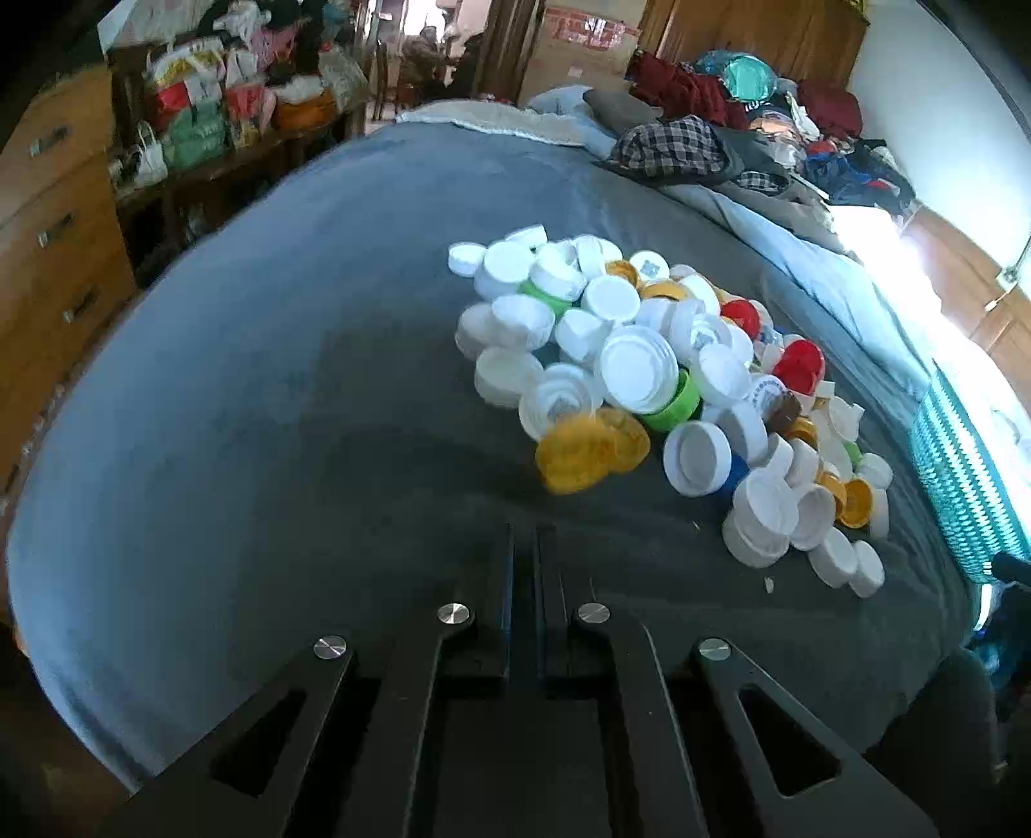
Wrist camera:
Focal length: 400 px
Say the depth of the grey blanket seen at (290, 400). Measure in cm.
14.6 cm from the camera.
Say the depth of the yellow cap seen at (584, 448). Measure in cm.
14.8 cm from the camera.
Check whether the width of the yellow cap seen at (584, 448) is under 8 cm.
Yes.
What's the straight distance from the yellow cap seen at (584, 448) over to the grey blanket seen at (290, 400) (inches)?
I'd say 4.8 in.
